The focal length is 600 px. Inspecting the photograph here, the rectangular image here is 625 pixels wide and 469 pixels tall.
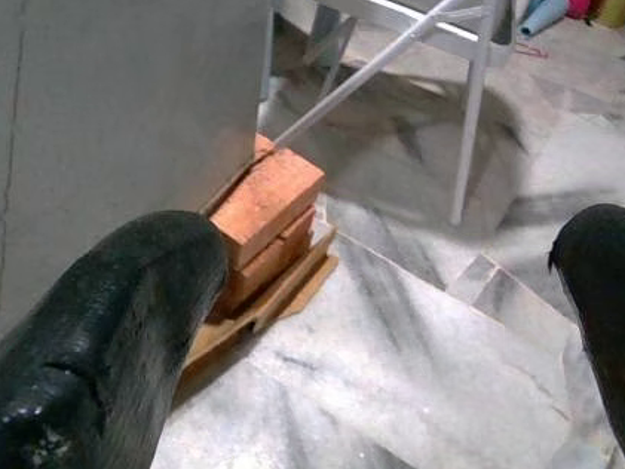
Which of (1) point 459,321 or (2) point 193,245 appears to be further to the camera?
(1) point 459,321

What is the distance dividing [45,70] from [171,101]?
0.181 m

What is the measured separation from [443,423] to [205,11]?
2.186 feet

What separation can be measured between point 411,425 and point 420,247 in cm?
34.5

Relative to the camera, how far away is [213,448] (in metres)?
0.834

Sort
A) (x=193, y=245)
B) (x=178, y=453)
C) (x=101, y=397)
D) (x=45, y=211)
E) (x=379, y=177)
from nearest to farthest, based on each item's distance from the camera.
(x=101, y=397), (x=193, y=245), (x=45, y=211), (x=178, y=453), (x=379, y=177)

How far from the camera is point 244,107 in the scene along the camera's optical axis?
78.9cm

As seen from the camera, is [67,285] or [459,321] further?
[459,321]

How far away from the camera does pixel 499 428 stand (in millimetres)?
916

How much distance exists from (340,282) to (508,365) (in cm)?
30.8

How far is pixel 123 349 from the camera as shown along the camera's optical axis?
68 millimetres

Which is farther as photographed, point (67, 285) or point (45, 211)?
point (45, 211)

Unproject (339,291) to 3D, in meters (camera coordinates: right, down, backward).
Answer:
(0.045, 0.096, -1.025)

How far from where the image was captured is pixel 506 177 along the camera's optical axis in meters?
1.295

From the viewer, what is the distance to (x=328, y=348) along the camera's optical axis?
95.5cm

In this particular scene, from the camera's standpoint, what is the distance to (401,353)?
0.970 meters

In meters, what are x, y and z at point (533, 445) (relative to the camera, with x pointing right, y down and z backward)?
(0.333, 0.318, -0.907)

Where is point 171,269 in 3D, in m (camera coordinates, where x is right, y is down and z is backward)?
(-0.019, 0.005, -0.083)

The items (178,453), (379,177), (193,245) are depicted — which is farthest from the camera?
(379,177)

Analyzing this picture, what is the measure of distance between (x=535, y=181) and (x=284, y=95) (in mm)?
590

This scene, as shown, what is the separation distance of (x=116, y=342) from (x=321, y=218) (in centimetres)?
105.4

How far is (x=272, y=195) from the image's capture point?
0.881 metres

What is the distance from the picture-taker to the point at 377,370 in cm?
94.4
